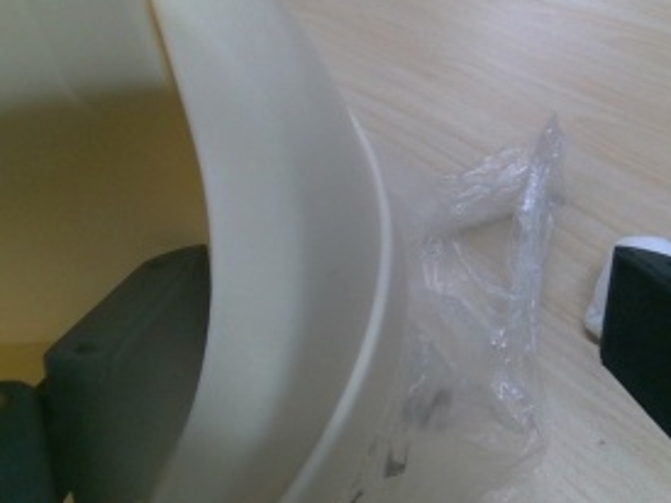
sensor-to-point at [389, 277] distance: 0.08 m
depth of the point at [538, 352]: 0.21 m
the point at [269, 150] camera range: 0.06 m
